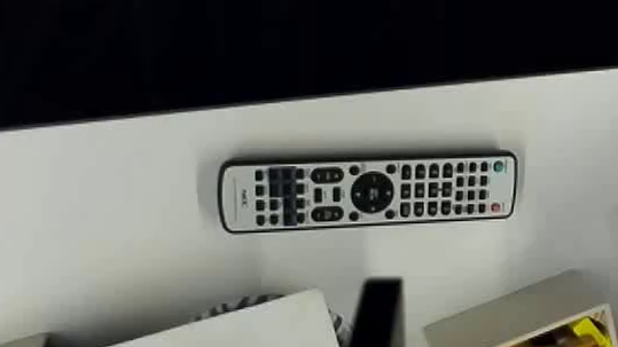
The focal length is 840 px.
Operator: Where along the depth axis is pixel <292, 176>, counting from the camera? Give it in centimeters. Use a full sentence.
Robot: Relative to the camera, pixel <292, 176> sits at a depth of 56.8 cm.
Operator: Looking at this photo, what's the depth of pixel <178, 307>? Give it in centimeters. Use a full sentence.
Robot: The z-distance from the camera to pixel <178, 307> is 60.9 cm.
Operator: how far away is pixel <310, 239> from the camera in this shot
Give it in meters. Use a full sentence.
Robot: Pixel <310, 239> has a depth from the camera of 0.605 m.
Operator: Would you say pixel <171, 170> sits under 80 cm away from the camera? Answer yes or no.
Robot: Yes.
